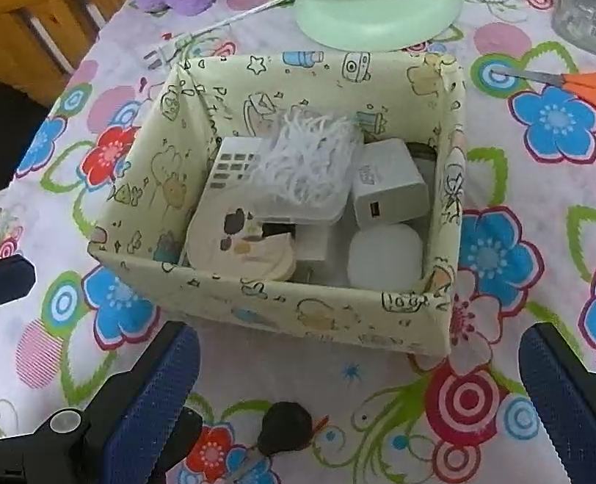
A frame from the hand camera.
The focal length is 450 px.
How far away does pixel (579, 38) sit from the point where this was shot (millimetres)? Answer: 331 millimetres
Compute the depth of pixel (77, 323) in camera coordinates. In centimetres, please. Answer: 33.8 centimetres
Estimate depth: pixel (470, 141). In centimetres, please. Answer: 32.7 centimetres
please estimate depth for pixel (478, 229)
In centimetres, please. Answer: 29.6 centimetres
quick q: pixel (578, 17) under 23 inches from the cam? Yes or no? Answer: yes
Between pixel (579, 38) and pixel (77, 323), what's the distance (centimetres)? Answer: 51.3 centimetres
